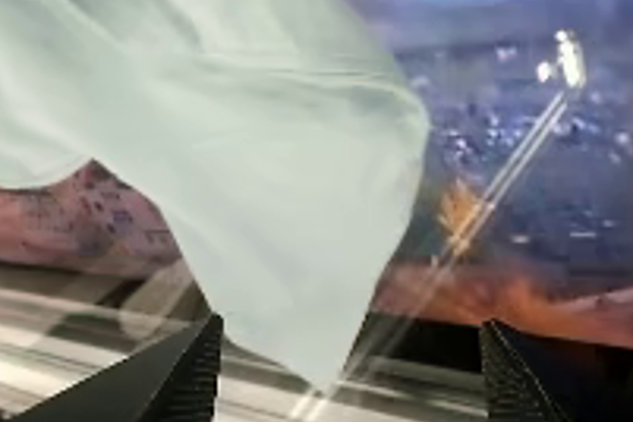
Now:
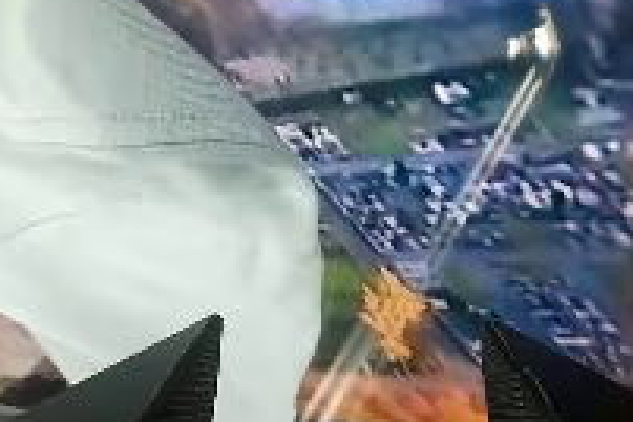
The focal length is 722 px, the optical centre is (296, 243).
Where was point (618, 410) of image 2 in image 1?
on the gripper
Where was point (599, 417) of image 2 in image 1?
on the gripper
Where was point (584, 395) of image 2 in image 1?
on the gripper
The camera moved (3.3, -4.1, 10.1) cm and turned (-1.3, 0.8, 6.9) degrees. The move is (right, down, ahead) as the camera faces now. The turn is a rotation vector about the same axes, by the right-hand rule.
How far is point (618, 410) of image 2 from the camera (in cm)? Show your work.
Same point in image 1: it moves with the camera, so can't triangulate
Depth ≈ 12.3 cm
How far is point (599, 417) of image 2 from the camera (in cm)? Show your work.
Same point in image 1: it moves with the camera, so can't triangulate
Depth ≈ 12.7 cm
